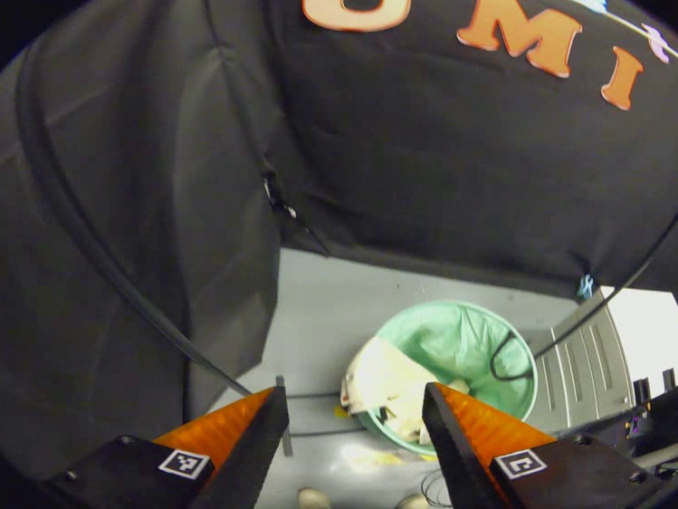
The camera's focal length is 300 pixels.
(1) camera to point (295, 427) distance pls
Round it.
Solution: approximately 85cm
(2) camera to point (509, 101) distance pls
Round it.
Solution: approximately 67cm
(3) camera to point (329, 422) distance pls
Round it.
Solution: approximately 88cm
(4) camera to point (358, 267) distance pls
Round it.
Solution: approximately 145cm
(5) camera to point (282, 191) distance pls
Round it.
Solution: approximately 114cm
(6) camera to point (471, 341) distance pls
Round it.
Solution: approximately 71cm
